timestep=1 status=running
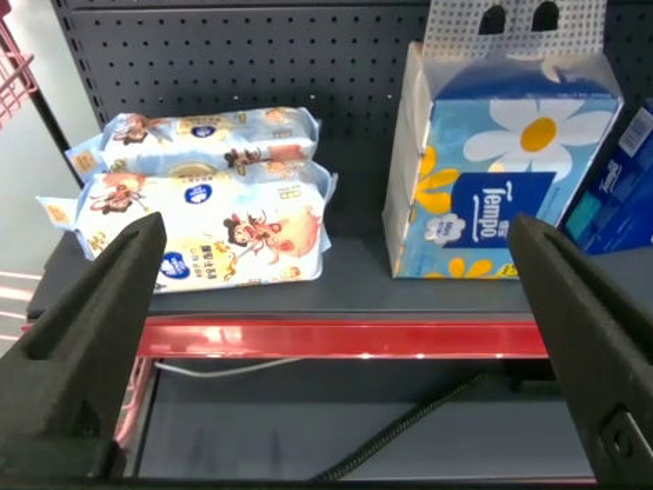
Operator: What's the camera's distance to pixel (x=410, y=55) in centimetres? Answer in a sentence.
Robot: The camera sees pixel (x=410, y=55) at a depth of 38.2 centimetres.
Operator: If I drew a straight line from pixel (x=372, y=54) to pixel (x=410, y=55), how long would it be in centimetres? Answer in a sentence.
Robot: The 3D distance between pixel (x=372, y=54) and pixel (x=410, y=55) comes to 17.7 centimetres.
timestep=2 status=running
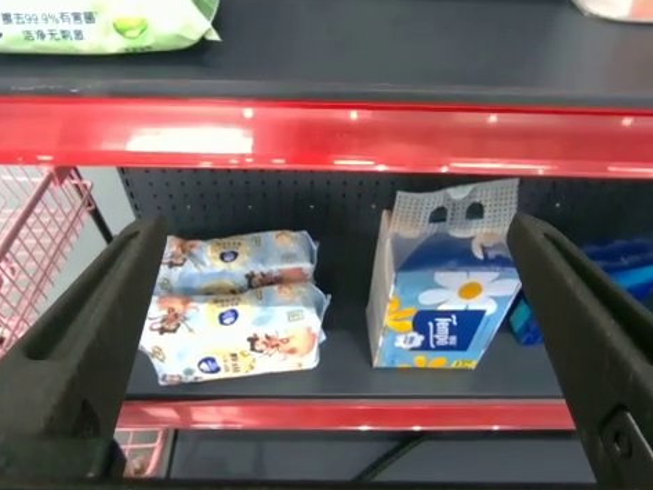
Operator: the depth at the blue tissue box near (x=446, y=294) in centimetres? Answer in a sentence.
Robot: The estimated depth of the blue tissue box near (x=446, y=294) from the camera is 48.9 centimetres.
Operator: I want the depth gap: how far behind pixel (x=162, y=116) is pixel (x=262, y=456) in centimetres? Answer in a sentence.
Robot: The front-to-back separation from pixel (x=162, y=116) back to pixel (x=262, y=456) is 65.4 centimetres.
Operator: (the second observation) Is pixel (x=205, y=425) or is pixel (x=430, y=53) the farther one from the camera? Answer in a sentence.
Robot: Of pixel (x=205, y=425) and pixel (x=430, y=53), the more remote from the camera is pixel (x=205, y=425).
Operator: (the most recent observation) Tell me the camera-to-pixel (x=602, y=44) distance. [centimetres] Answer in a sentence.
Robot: Along the camera's viewing axis, pixel (x=602, y=44) is 32.5 centimetres out.
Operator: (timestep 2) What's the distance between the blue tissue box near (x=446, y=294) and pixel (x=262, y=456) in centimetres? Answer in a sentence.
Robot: The blue tissue box near (x=446, y=294) and pixel (x=262, y=456) sit about 61.9 centimetres from each other.
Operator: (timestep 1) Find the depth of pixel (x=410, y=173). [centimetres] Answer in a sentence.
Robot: From the lens, pixel (x=410, y=173) is about 38.5 centimetres away.
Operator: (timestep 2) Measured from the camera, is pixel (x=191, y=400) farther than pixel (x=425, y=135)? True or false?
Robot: true
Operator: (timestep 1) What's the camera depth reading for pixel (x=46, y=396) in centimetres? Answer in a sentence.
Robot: The range from the camera to pixel (x=46, y=396) is 6.7 centimetres.
